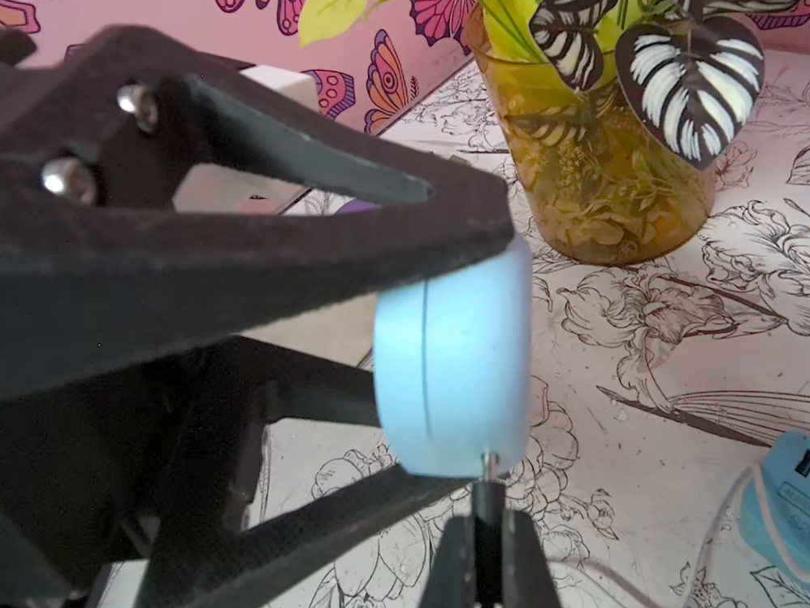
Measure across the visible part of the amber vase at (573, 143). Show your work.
Physical size ≈ 20.4 cm
Endpoints: (466, 25), (670, 251)
Size in the image = sqrt((670 - 466)^2 + (251 - 25)^2) = 304 px
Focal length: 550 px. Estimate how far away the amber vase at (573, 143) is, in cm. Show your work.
Distance = focal length * physical size / size in the image = 550 * 20.4 / 304 = 36.9 cm
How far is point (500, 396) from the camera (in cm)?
8.8
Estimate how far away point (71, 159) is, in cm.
7.5
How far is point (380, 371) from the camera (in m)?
0.087
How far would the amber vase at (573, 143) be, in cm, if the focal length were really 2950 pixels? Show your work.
Distance = focal length * physical size / size in the image = 2950 * 20.4 / 304 = 198.0 cm
